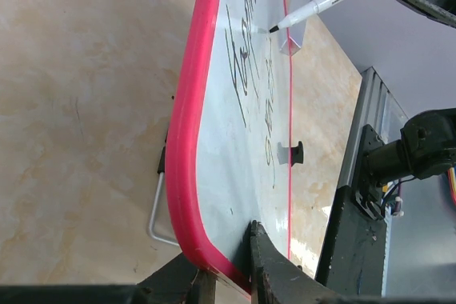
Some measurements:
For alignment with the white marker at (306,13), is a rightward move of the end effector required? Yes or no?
yes
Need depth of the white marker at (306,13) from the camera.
21.6 cm
